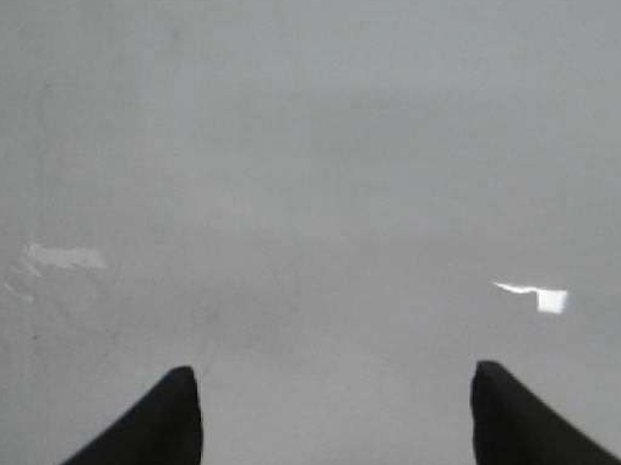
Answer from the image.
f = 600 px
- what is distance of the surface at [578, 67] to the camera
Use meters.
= 0.240
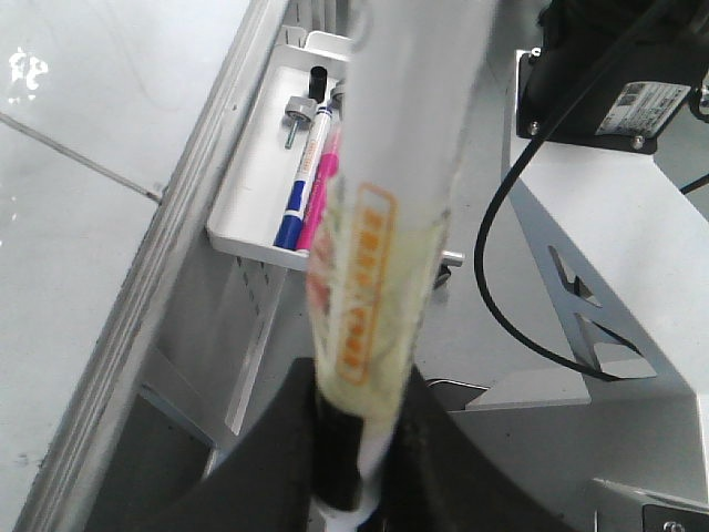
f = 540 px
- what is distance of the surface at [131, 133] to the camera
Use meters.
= 0.230
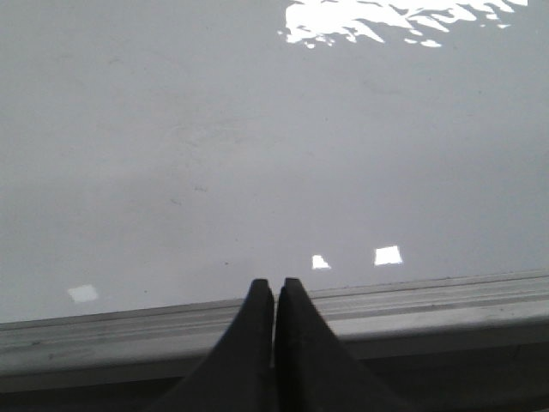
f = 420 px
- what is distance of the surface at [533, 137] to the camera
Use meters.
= 0.177
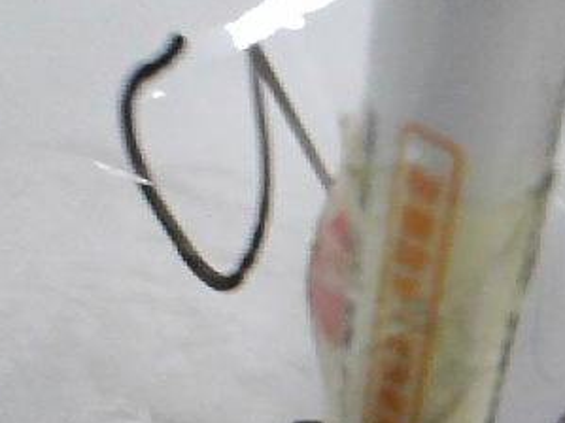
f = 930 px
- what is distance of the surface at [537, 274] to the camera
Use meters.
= 0.281
